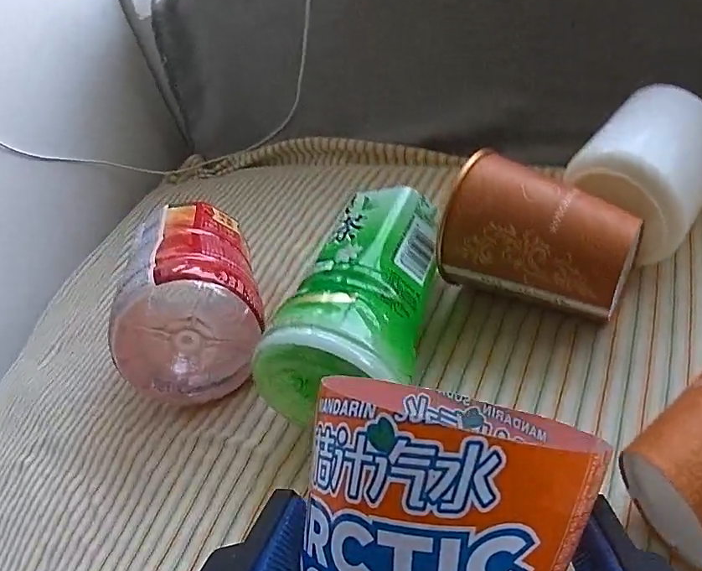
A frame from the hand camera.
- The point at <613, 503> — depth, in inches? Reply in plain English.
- The point at <613, 503> sits about 6.3 in away.
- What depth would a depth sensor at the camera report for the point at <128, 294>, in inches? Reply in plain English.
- Somewhere near 9.2 in.
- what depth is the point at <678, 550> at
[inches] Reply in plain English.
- It's about 5.1 in away.
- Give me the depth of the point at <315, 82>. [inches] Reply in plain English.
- Maybe 17.6 in.
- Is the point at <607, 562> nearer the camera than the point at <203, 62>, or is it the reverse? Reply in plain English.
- The nearer one is the point at <607, 562>.
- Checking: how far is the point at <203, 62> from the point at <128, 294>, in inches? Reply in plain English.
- I get 14.2 in.
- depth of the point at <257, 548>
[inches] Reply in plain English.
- Depth: 3.5 in.
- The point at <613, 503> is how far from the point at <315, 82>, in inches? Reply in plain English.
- Looks like 16.3 in.
